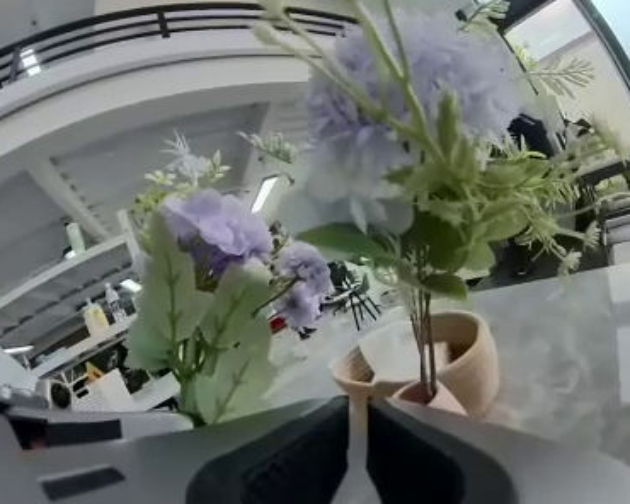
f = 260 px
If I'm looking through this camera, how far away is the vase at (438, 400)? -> 126 millimetres
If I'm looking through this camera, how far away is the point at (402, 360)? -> 288 millimetres
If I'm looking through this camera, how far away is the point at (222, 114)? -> 2392 millimetres
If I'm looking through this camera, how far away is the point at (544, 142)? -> 1790 millimetres
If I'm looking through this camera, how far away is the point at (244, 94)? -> 1866 millimetres
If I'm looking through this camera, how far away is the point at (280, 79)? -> 1897 millimetres
